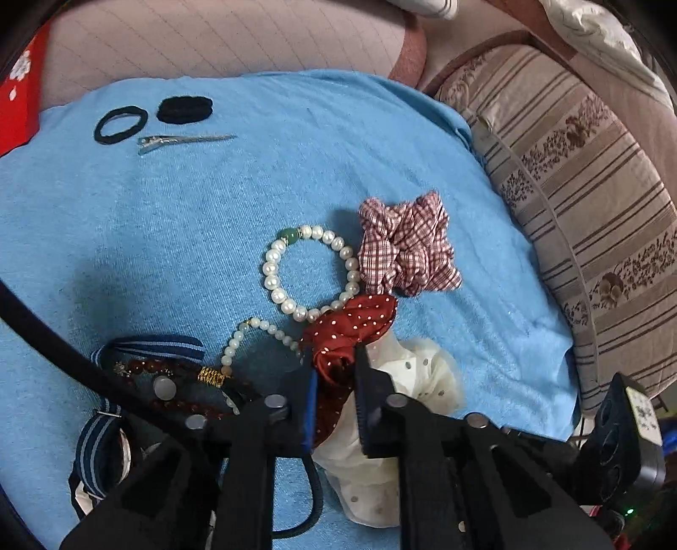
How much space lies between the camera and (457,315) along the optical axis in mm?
204

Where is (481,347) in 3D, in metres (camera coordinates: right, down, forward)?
(0.130, 0.058, 0.205)

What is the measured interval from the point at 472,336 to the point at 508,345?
6.6 cm

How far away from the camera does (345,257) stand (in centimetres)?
18.1

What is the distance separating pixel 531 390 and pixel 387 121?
1.242ft

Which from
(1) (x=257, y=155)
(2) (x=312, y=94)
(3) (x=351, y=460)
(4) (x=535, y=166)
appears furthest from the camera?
(4) (x=535, y=166)

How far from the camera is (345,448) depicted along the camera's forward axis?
98 millimetres

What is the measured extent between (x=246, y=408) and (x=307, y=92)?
1.105 ft

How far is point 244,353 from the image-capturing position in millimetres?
131

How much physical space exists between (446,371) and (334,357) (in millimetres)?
83

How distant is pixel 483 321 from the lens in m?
0.211

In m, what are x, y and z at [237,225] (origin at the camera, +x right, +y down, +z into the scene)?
(-0.064, -0.037, 0.155)

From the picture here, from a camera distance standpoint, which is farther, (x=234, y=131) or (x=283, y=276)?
(x=234, y=131)

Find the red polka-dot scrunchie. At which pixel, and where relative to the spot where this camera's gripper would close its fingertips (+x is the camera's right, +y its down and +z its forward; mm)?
(351, 334), offset (7, -10, -7)

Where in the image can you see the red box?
[19, 97]

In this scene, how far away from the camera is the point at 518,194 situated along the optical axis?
0.367m

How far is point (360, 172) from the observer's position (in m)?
0.225

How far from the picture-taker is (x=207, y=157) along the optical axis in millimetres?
163

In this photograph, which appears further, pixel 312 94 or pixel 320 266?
pixel 312 94
